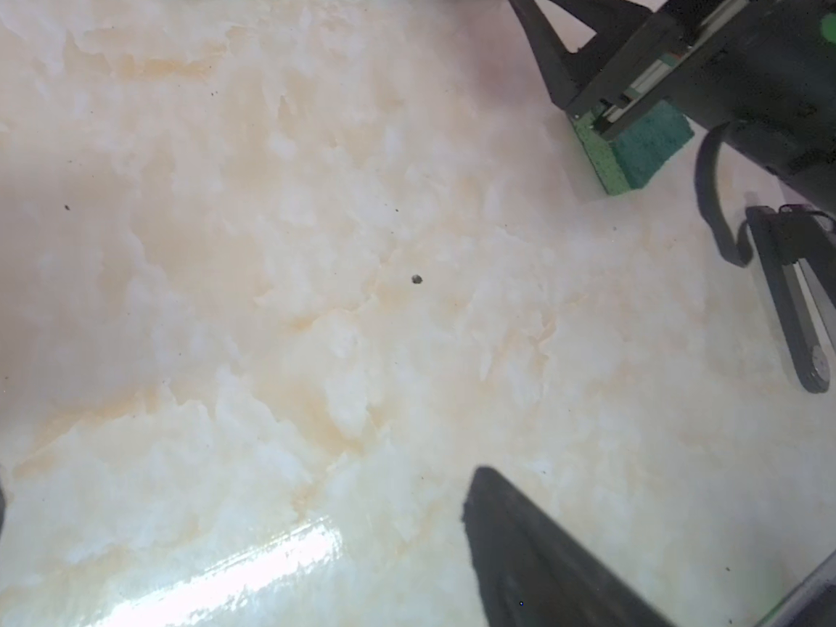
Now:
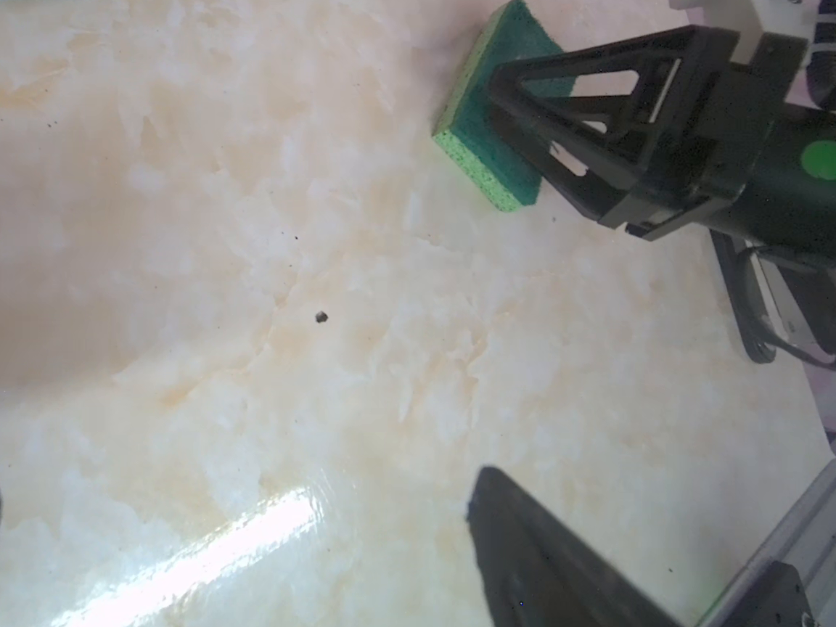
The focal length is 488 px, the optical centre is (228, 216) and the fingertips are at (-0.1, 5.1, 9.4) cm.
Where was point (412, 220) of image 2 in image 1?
[492, 210]
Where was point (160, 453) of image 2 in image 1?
[289, 368]
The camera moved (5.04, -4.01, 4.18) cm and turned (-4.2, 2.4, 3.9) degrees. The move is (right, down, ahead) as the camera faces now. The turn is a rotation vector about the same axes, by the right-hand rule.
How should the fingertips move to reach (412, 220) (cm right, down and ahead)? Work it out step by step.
In image 1: (492, 210)
Lens distortion: small
Corrected for the turn = (492, 210) rotated by (4.2, -2.4, -3.9) degrees = (465, 158)
Disparity in y = 158 − 220 = -62 px
Pixels from centre = 158 − 216 = -58 px
Depth = (focal length × move down − pixels from centre × move ahead) / disparity = (488 × (-4.01) − (-58) × 4.18) / (-62) = (-1956.88 − (-242.44)) / (-62) = -1714.44 / (-62) = 27.7 cm
Right of the camera = (x − centre x) × depth / focal length = (412 − 228) × 27.7 / 488 = 10.4 cm
Down from the camera = (y − centre y) × depth / focal length = (220 − 216) × 27.7 / 488 = 0.2 cm
From the fingertips = (right, down, depth) − fingertips = (10.4, 0.2, 27.7) − (-0.1, 5.1, 9.4) = (10.5, -4.9, 18.3) cm
Between the fingers? no
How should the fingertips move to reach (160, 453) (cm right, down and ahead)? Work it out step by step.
In image 1: (289, 368)
Lens distortion: small
Corrected for the turn = (289, 368) rotated by (4.2, -2.4, -3.9) degrees = (276, 325)
Disparity in y = 325 − 453 = -128 px
Pixels from centre = 325 − 216 = 109 px
Depth = (focal length × move down − pixels from centre × move ahead) / disparity = (488 × (-4.01) − 109 × 4.18) / (-128) = (-1956.88 − 455.62) / (-128) = -2412.5 / (-128) = 18.8 cm
Right of the camera ≈ -2.6 cm
Down from the camera ≈ 8.6 cm
From the fingertips = (right, down, depth) − fingertips = (-2.6, 8.6, 18.8) − (-0.1, 5.1, 9.4) = (-2.5, 3.5, 9.4) cm
Between the fingers? no
